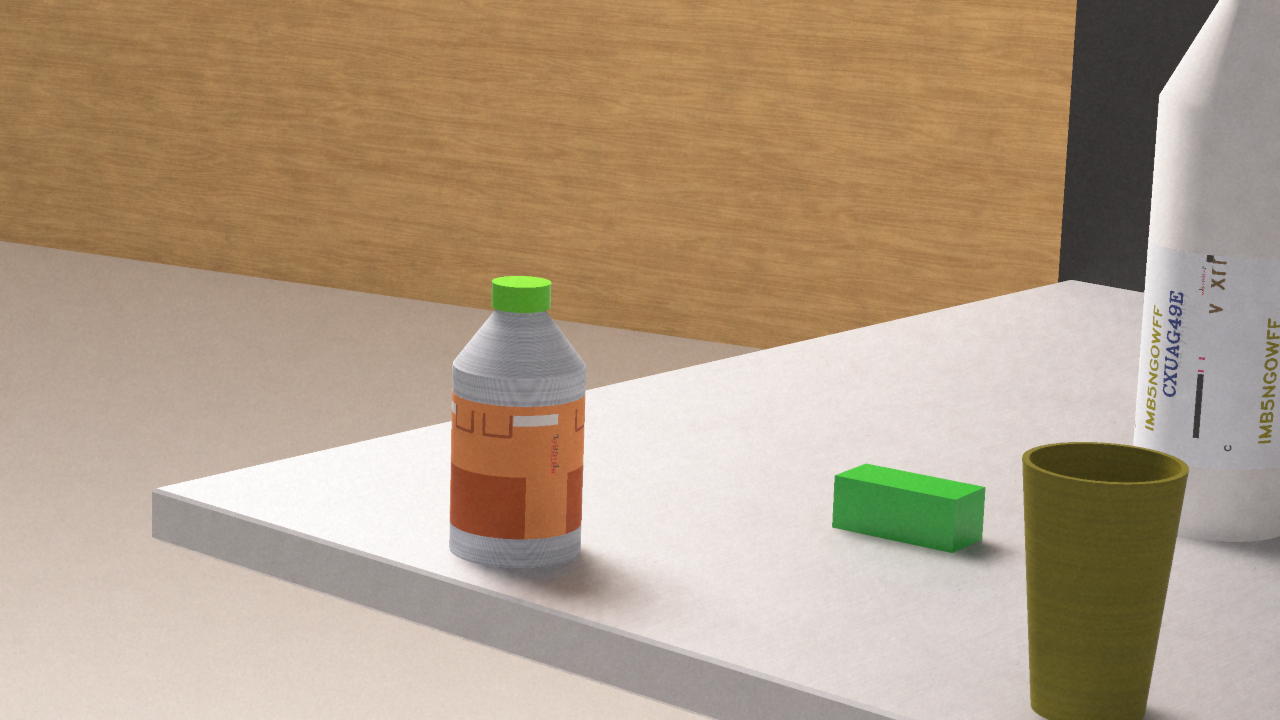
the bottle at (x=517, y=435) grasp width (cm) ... 7
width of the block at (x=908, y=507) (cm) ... 4
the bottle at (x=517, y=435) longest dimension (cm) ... 15
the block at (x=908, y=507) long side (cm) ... 8
